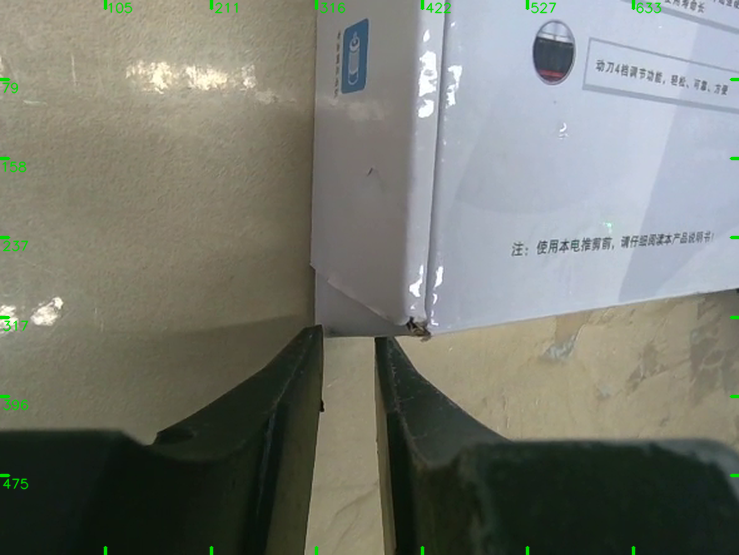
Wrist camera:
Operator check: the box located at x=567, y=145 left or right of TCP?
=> Right
